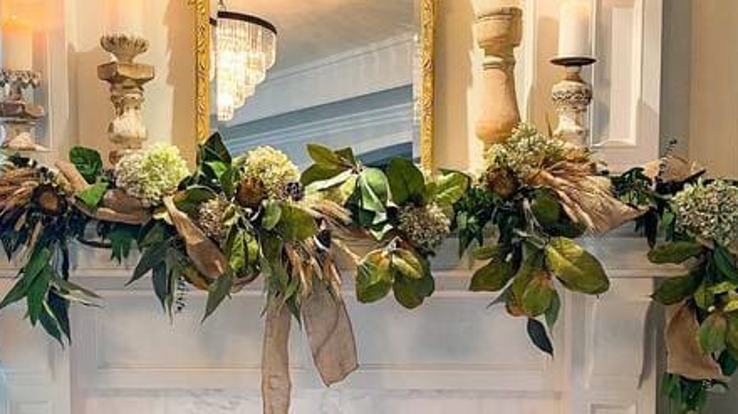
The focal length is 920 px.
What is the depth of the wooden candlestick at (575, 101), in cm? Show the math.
Opposite edges: (576, 55), (571, 145)
Real span ~ 21.4 cm
Span in the image = sqrt((576 - 571)**2 + (145 - 55)**2) = 90 px
Distance from the camera = focal length * real span / span in the image = 920 * 21.4 / 90 = 218.8 cm
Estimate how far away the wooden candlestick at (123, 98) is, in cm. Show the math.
Opposite edges: (120, 34), (137, 150)
Real span ~ 29.1 cm
Span in the image = sqrt((137 - 120)**2 + (150 - 34)**2) = 117 px
Distance from the camera = focal length * real span / span in the image = 920 * 29.1 / 117 = 228.8 cm
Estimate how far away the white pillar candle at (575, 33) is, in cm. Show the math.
Opposite edges: (576, 0), (574, 58)
Real span ~ 13.8 cm
Span in the image = sqrt((576 - 574)**2 + (58 - 0)**2) = 58 px
Distance from the camera = focal length * real span / span in the image = 920 * 13.8 / 58 = 218.9 cm
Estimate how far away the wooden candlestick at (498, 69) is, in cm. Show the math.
Opposite edges: (498, 8), (498, 142)
Real span ~ 33.1 cm
Span in the image = 142 - 8 = 134 px
Distance from the camera = focal length * real span / span in the image = 920 * 33.1 / 134 = 227.3 cm
